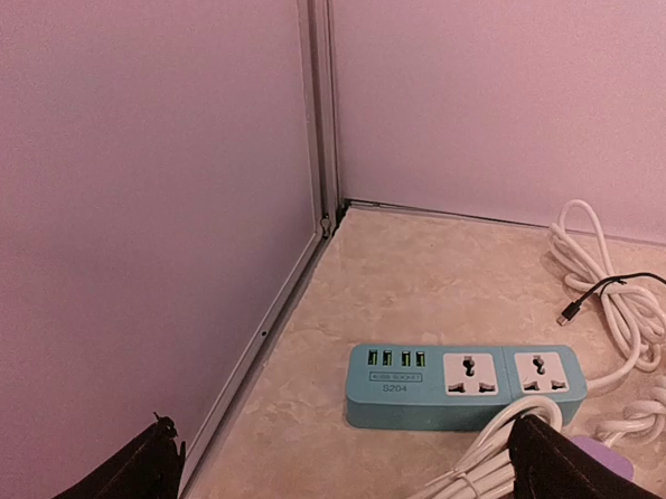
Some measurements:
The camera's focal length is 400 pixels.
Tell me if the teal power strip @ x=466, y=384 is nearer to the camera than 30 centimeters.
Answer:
yes
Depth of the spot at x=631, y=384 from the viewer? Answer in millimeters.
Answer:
233 millimeters
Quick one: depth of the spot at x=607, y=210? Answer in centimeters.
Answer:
41.6 centimeters
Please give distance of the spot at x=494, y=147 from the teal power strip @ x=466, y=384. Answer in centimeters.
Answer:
30.4 centimeters
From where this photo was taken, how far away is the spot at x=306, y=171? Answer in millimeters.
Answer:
455 millimeters
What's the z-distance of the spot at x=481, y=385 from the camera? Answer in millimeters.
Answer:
223 millimeters
